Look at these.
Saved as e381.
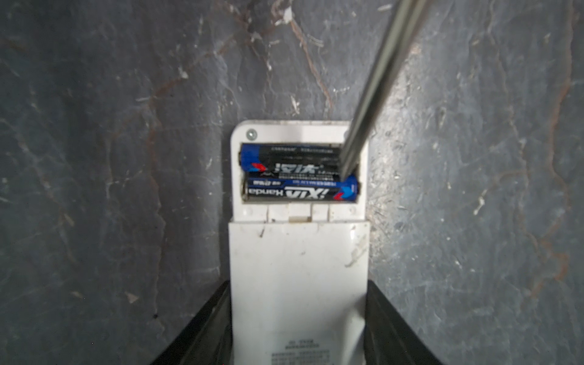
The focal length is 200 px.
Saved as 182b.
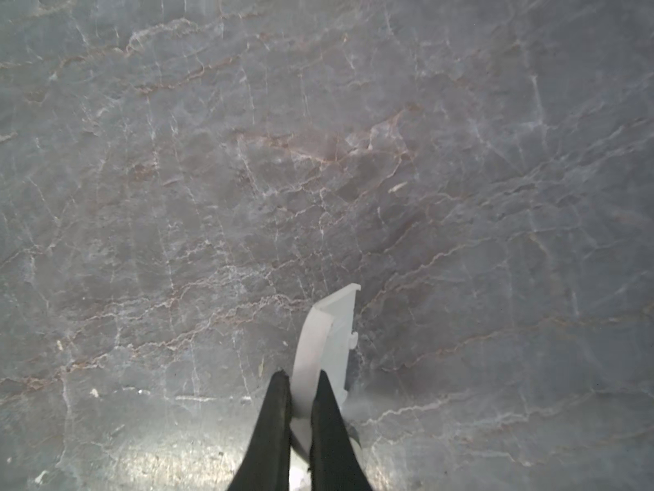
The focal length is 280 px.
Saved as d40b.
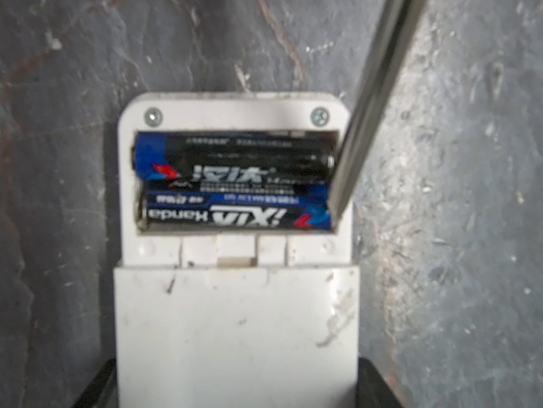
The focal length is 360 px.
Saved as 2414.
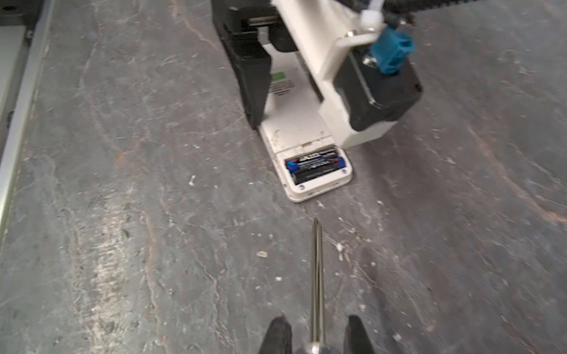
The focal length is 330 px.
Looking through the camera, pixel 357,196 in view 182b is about 5 inches away.
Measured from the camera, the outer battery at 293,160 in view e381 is 3 inches away.
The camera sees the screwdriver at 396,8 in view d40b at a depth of 2 inches.
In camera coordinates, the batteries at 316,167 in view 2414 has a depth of 10 inches.
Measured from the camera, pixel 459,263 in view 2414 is 9 inches away.
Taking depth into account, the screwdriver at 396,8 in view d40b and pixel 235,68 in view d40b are 2 inches apart.
